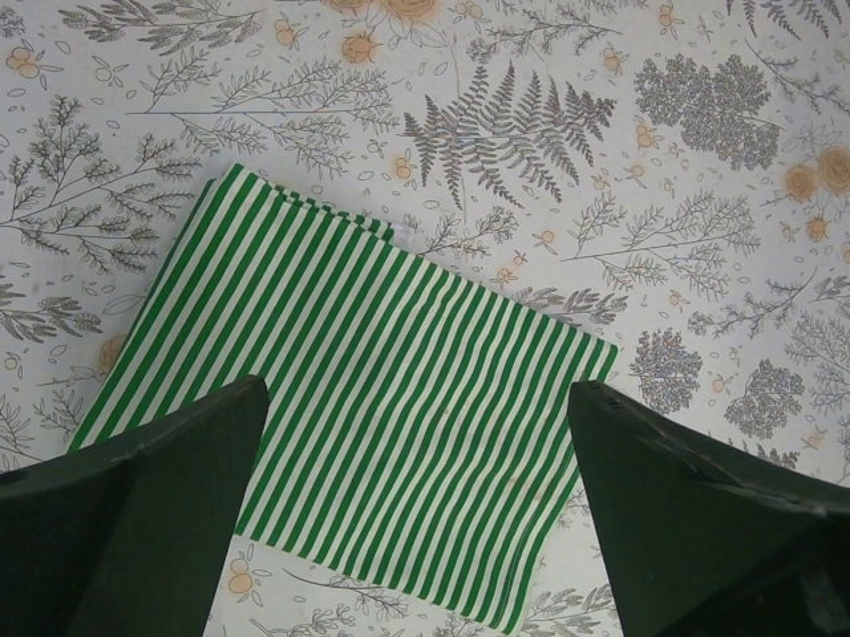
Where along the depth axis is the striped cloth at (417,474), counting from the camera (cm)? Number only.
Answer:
31.3
